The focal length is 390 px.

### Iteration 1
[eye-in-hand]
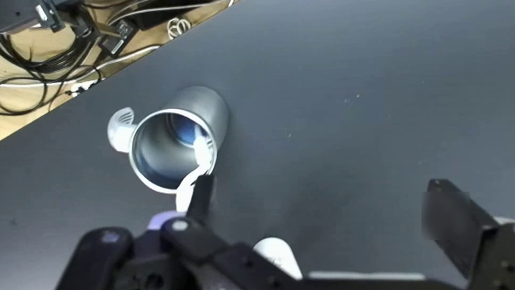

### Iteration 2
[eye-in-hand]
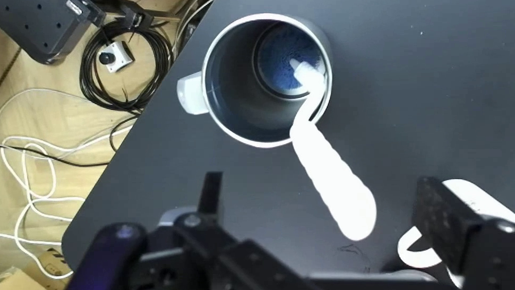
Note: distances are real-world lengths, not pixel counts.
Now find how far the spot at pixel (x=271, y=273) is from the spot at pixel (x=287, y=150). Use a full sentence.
The segment joining the spot at pixel (x=287, y=150) and the spot at pixel (x=271, y=273) has a length of 16.3in.
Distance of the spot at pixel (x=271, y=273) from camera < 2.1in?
No
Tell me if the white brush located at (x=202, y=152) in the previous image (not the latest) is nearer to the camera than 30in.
Yes
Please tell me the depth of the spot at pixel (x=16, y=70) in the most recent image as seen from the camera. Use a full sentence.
By my estimate, the spot at pixel (x=16, y=70) in the most recent image is 53.9in from the camera.
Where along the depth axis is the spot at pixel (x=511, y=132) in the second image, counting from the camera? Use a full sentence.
The estimated depth of the spot at pixel (x=511, y=132) in the second image from the camera is 17.8in.
